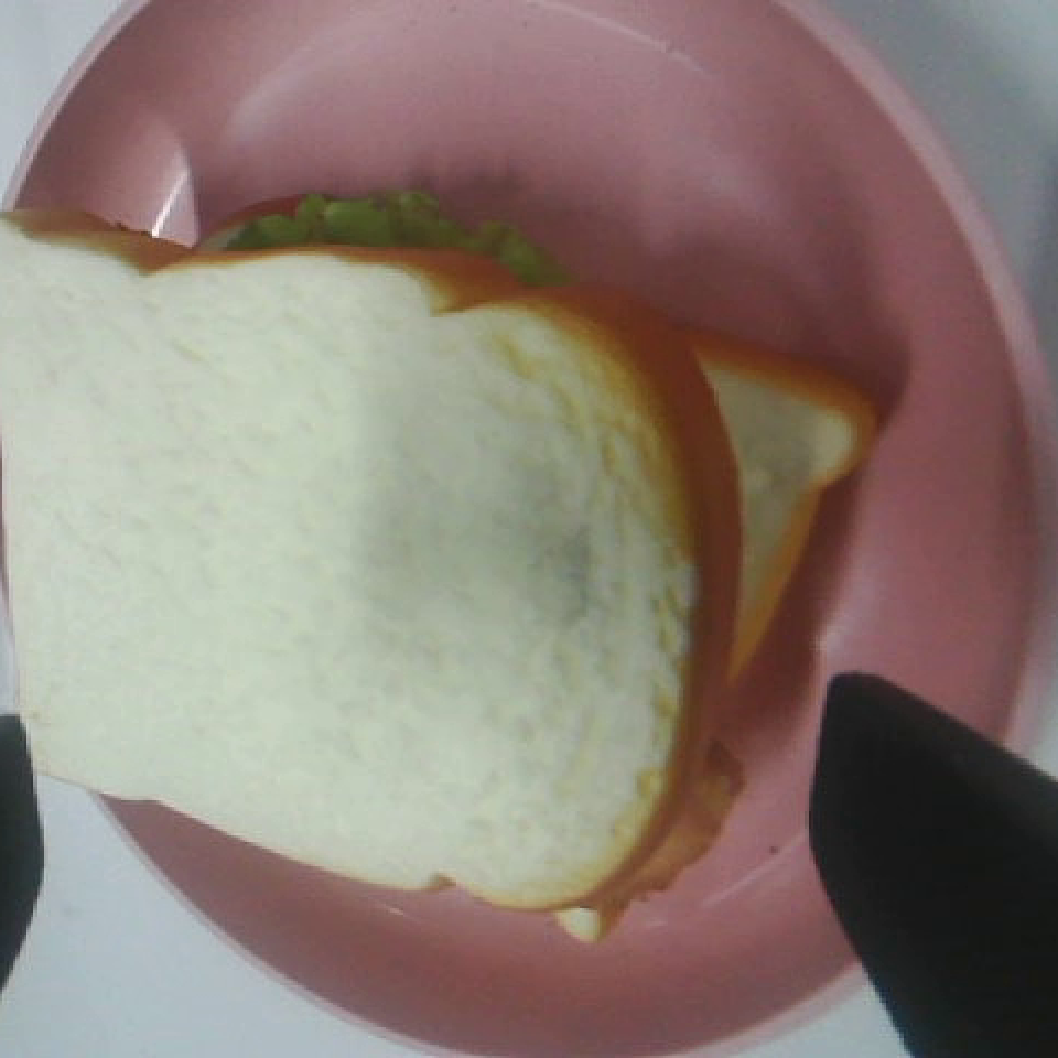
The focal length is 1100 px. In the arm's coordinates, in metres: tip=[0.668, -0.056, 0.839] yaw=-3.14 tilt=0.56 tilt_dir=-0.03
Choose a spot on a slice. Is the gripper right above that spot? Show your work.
Slice: pixel (371, 527)
Where the gripper would land: (554, 631)
Error right in the picture ≈ -0.029 m
Error up in the picture ≈ 0.009 m
Picture right, in the arm's axes = (cos(yaw), sin(yaw)) = (cos(-3.14), sin(-3.14)) = (-1.000, -0.002)
Picture up, in the arm's axes = (-sin(yaw), cos(yaw)) = (0.002, -1.000)
Move = error right × picture right + error up × picture up = -0.029 × (-1.000, -0.002) + 0.009 × (0.002, -1.000) = (0.029, -0.009) m
Target = tip + move = (0.668, -0.056) + (0.029, -0.009) = (0.697, -0.065) m
Length of the move = √(0.029² + (-0.009)²) = 0.030 m
Lined up (within 0.02 m)? 0.030 ≥ 0.02, so no
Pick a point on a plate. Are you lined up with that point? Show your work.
Plate: pixel (715, 155)
Where the gripper would land: (554, 631)
Error right in the picture ≈ 0.001 m
Error up in the picture ≈ 0.061 m
Picture right, in the arm's axes = (cos(yaw), sin(yaw)) = (cos(-3.14), sin(-3.14)) = (-1.000, -0.002)
Picture up, in the arm's axes = (-sin(yaw), cos(yaw)) = (0.002, -1.000)
Move = error right × picture right + error up × picture up = 0.001 × (-1.000, -0.002) + 0.061 × (0.002, -1.000) = (-0.001, -0.061) m
Target = tip + move = (0.668, -0.056) + (-0.001, -0.061) = (0.667, -0.117) m
Length of the move = √((-0.001)² + (-0.061)²) = 0.061 m
Lined up (within 0.02 m)? 0.061 ≥ 0.02, so no
